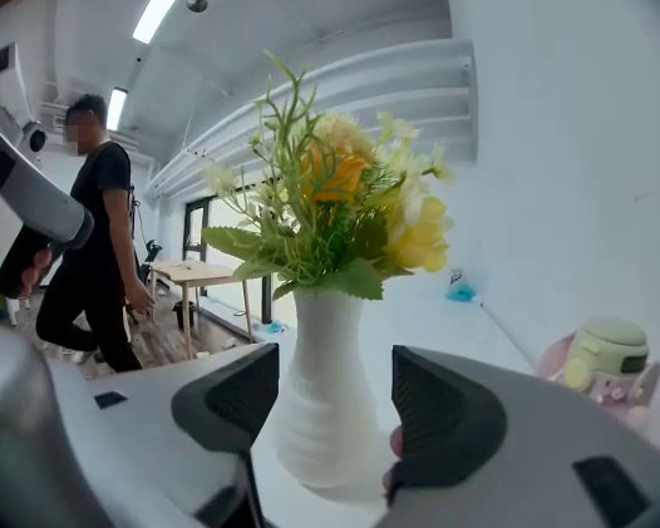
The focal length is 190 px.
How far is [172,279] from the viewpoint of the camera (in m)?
1.080

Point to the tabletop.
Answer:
(487,327)

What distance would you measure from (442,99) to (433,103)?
0.060m

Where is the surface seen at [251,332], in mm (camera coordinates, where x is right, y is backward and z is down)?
(-717, -1622, 632)

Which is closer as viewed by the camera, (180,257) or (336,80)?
(336,80)

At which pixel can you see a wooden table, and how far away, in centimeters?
(198, 275), 129.1 centimeters

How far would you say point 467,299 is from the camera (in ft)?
2.531

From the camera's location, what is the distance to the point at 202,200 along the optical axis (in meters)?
2.569

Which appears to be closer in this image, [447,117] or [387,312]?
[387,312]

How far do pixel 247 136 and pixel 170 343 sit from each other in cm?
192.8

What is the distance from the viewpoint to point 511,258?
447 mm

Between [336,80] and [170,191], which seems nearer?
[336,80]

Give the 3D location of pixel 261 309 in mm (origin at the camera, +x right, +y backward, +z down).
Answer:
(-704, -1877, 467)

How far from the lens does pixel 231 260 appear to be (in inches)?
88.34

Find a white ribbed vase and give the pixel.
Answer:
(326, 403)

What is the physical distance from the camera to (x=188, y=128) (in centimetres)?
166.7

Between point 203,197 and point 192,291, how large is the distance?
1449 mm

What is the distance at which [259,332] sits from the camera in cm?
168.4

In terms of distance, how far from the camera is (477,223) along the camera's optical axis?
81.4 cm

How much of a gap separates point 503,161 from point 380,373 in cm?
75.4
